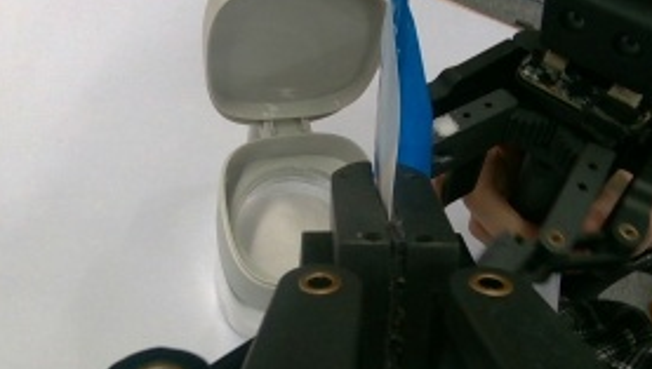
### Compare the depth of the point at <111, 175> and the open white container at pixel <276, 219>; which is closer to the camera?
Should be the open white container at pixel <276, 219>.

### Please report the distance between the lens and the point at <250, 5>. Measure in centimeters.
Close to 18.8cm.

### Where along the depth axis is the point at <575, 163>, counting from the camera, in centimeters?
I'd say 17.6cm.

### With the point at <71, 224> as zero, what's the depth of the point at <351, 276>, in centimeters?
That's about -22.8cm.

